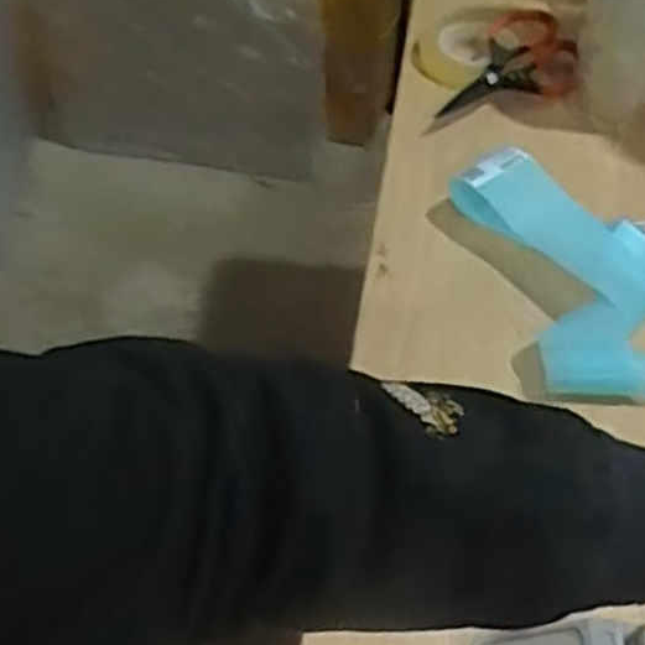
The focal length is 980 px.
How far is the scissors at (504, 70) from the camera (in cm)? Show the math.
Edge pixels: (433, 118), (575, 88)
Real size parallel to the image plane: about 14.5 cm
Size in pixels = sqrt((575 - 433)^2 + (118 - 88)^2) = 145 px
Depth = focal length * real size / size in pixels = 980 * 14.5 / 145 = 98.0 cm
